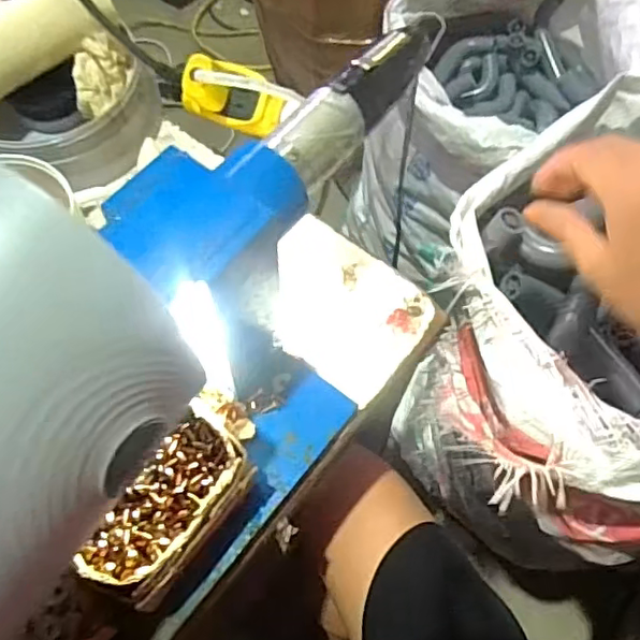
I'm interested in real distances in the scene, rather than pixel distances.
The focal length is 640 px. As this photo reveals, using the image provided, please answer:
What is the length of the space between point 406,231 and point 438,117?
8.30 inches

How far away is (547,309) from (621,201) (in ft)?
0.67

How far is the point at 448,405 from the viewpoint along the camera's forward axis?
550mm

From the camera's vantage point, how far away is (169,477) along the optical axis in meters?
0.38

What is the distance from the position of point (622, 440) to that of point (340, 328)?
21.5 cm

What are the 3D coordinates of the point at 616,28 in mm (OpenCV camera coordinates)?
(393, -385, 866)

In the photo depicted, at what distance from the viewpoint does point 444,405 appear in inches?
21.68

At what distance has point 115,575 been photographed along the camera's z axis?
1.143 ft

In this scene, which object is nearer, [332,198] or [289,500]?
[289,500]

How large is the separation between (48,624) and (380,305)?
303 mm

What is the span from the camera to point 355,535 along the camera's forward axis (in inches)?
22.13

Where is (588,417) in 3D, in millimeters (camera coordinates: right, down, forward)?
(195, 71, 463)

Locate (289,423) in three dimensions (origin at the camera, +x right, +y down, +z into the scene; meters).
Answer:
(-0.021, 0.071, 0.432)

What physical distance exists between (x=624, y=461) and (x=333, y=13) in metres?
0.81

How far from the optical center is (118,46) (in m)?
0.53

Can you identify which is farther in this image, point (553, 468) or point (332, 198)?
point (332, 198)

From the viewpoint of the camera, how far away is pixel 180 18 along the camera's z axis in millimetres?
1653

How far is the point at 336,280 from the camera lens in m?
0.50

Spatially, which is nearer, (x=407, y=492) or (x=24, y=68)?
(x=24, y=68)

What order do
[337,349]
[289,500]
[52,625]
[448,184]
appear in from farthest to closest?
[448,184], [337,349], [289,500], [52,625]

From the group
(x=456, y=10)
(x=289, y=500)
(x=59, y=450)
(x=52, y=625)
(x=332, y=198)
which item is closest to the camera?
(x=59, y=450)

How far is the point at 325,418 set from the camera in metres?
0.44

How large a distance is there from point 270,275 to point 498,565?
0.90 meters
